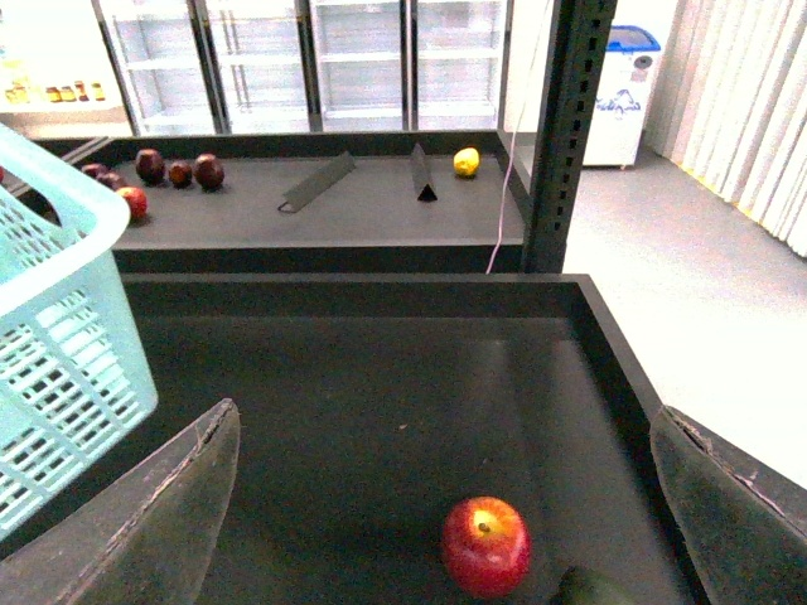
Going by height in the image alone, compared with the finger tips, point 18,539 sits lower.
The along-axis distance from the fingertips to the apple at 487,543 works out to 20 cm.
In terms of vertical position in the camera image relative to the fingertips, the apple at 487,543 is further down.
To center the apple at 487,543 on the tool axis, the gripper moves 6 cm to the right and 33 cm down.
